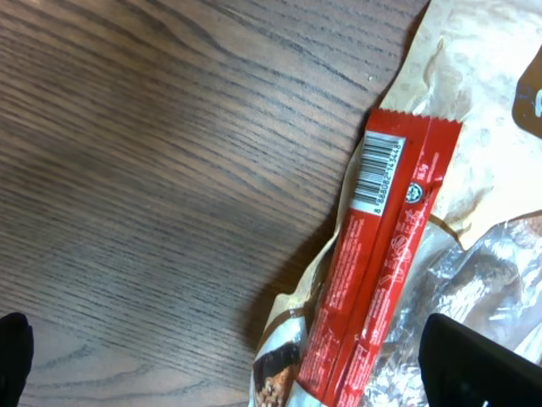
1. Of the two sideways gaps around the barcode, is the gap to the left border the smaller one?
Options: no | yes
no
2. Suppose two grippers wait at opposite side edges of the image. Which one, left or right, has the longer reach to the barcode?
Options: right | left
left
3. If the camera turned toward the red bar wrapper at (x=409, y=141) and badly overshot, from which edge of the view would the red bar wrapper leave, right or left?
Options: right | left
left
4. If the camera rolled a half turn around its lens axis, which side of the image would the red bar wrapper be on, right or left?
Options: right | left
left
